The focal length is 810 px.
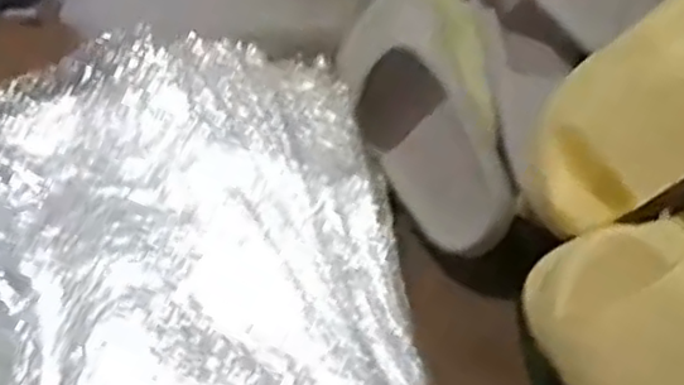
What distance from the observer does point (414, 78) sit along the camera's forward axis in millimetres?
698

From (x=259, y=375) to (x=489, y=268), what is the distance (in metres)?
0.22

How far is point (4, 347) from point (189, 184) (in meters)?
0.19

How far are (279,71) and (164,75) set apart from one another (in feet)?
0.32

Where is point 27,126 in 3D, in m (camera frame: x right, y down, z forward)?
(-0.260, -0.053, 0.676)

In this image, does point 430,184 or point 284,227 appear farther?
point 430,184

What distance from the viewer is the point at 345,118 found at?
69.8 centimetres

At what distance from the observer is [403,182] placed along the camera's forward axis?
27.64 inches

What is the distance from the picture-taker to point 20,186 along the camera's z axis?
0.64 metres

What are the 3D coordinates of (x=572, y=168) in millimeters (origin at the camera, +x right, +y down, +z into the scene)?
(175, -17, 623)

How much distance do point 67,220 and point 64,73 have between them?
0.459ft

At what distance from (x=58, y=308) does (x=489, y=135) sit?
362 millimetres

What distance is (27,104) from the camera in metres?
0.69

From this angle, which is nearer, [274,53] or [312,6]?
[274,53]

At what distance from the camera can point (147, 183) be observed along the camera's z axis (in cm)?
65.4

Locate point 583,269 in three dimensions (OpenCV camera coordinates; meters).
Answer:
(0.167, 0.054, 0.559)

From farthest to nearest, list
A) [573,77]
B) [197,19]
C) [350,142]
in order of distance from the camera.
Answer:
[197,19], [350,142], [573,77]

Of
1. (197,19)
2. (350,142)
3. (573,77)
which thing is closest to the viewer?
(573,77)

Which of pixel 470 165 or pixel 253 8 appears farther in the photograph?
pixel 253 8

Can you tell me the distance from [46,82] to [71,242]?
0.16 metres

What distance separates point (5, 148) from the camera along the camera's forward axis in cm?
66.2

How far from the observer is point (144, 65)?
699mm

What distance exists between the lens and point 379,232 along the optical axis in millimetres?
648
